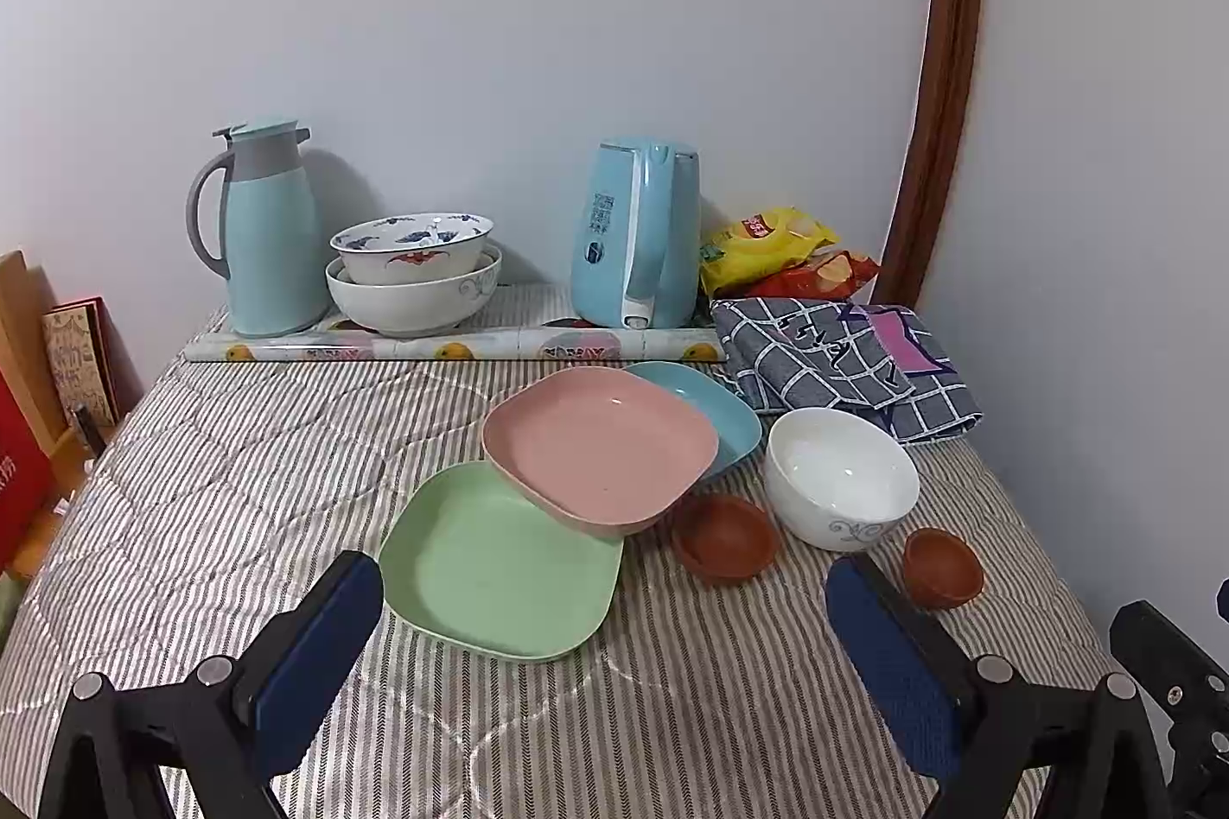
| nearer to lens (the white bowl at (842, 480) / the green plate at (487, 574)) | green plate |
| the blue kettle at (640, 219) width (real) (mm) | 130 |
| the blue kettle at (640, 219) distance to camera (mm) | 455 |
